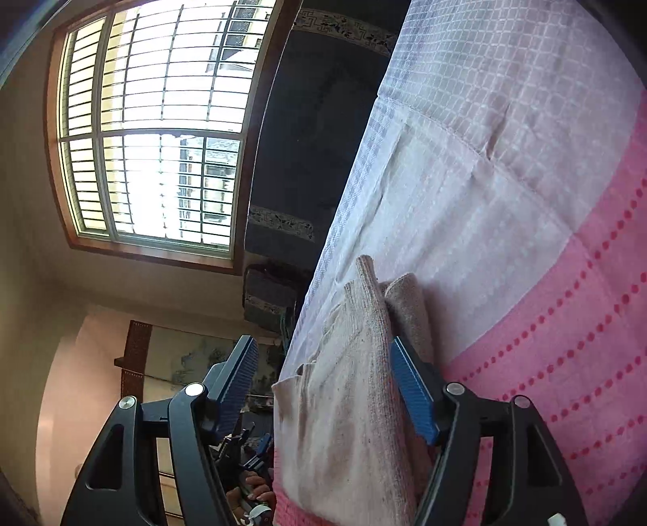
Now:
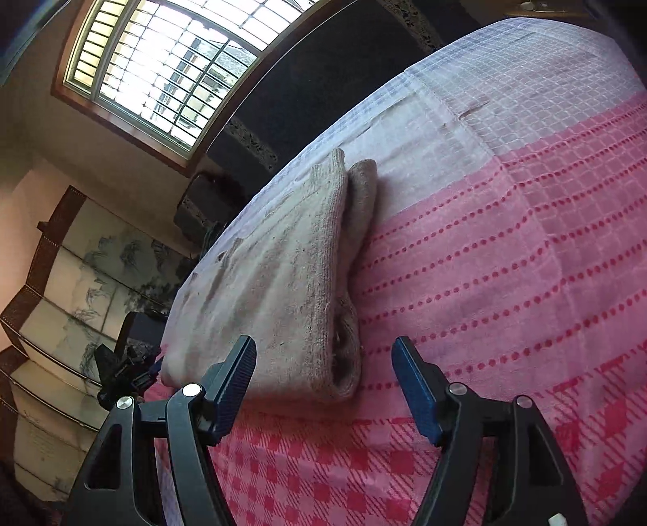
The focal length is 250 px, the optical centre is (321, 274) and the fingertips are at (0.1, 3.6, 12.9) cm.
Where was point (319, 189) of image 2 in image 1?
[363, 333]
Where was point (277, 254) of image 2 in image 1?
[348, 413]
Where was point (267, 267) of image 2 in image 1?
[343, 426]
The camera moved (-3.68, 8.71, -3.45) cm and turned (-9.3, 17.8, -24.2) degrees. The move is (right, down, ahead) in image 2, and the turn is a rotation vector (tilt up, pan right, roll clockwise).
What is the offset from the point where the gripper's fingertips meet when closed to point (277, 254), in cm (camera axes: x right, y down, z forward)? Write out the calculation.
Match in image 1: (348, 413)
Lens distortion: too large to triangulate
Depth ≈ 20.6 cm
Right of the camera = (x − centre x) × depth ÷ focal length = (277 − 321) × 20.6 ÷ 250 = -3.6 cm
Down from the camera = (y − centre y) × depth ÷ focal length = (254 − 274) × 20.6 ÷ 250 = -1.6 cm
Offset = (right, down, depth) − fingertips = (-3.6, -1.6, 20.6) − (0.1, 3.6, 12.9) = (-3.7, -5.2, 7.7) cm
Is that point where the fingertips would close? no
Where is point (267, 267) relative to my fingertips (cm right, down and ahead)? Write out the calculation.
Match in image 1: (343, 426)
Lens distortion: too large to triangulate
Depth ≈ 20.7 cm
Right of the camera = (x − centre x) × depth ÷ focal length = (267 − 321) × 20.7 ÷ 250 = -4.5 cm
Down from the camera = (y − centre y) × depth ÷ focal length = (267 − 274) × 20.7 ÷ 250 = -0.6 cm
Offset = (right, down, depth) − fingertips = (-4.5, -0.6, 20.7) − (0.1, 3.6, 12.9) = (-4.6, -4.2, 7.8) cm
Is that point where the fingertips would close? no
